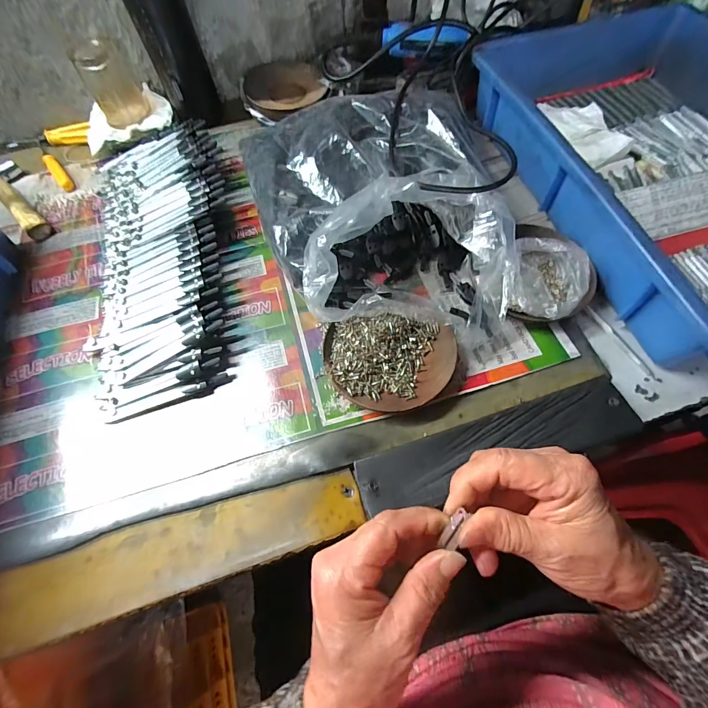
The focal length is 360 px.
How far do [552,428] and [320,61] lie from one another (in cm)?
55.0

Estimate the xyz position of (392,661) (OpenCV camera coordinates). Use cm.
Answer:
(1.9, 15.4, 18.2)

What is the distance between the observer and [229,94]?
21.83 inches

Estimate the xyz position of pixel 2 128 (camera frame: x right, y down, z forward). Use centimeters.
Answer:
(-48.0, -30.8, 49.7)

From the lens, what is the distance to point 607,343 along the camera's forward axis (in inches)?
13.09

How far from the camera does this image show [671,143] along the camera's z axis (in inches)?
17.26

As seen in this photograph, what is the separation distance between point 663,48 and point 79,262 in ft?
2.58

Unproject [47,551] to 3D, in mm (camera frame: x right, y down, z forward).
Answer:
(-231, 149, 275)

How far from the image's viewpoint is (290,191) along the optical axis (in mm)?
386

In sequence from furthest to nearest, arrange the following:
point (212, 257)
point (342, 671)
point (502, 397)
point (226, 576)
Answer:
point (212, 257) → point (502, 397) → point (226, 576) → point (342, 671)

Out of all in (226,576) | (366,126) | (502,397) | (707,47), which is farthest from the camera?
(707,47)

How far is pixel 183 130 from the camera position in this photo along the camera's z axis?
447 millimetres

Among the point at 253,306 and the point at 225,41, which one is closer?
the point at 253,306

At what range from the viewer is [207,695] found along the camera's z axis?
0.64m

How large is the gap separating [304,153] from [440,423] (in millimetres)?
311

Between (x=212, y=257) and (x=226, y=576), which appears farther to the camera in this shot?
(x=212, y=257)

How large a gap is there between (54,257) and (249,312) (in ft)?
0.81

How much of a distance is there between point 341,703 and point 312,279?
10.90 inches

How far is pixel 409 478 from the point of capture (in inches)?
10.90

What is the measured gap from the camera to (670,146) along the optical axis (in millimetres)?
436

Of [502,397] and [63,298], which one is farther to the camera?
[63,298]

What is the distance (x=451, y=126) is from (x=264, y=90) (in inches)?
11.25

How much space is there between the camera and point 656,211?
360 mm
